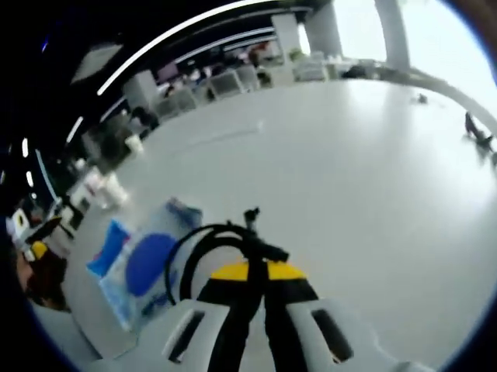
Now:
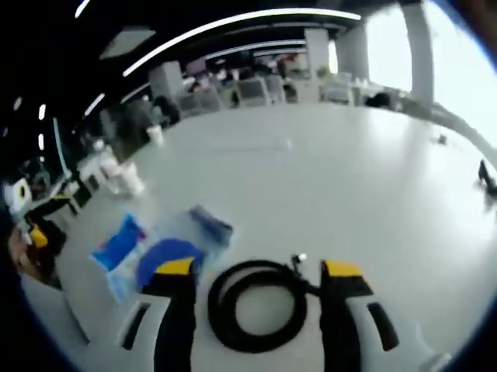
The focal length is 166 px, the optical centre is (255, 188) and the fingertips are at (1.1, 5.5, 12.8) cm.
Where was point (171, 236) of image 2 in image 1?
[151, 232]
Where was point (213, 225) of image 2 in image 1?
[185, 213]
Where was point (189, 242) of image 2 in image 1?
[167, 233]
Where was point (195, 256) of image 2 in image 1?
[172, 244]
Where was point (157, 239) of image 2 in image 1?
[140, 238]
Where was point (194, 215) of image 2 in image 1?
[171, 208]
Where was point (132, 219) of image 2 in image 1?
[116, 225]
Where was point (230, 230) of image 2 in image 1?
[199, 214]
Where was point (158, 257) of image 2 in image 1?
[143, 255]
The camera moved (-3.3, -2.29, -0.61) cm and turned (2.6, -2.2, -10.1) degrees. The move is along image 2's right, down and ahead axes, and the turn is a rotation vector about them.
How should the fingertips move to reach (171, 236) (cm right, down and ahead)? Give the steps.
Match in image 1: (151, 232)
Lens distortion: too large to triangulate
Depth by eye ~ 22.5 cm
Right of the camera ~ -13.0 cm
Down from the camera ~ 7.5 cm
Offset = (right, down, depth) - fingertips = (-13.0, 7.5, 22.5) - (1.1, 5.5, 12.8) = (-14.1, 2.0, 9.7) cm
Between the fingers? no
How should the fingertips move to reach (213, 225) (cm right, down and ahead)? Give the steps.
Match in image 1: (185, 213)
Lens distortion: too large to triangulate
Depth by eye ~ 21.7 cm
Right of the camera ~ -5.8 cm
Down from the camera ~ 5.1 cm
Offset = (right, down, depth) - fingertips = (-5.8, 5.1, 21.7) - (1.1, 5.5, 12.8) = (-6.9, -0.4, 8.9) cm
Between the fingers? no
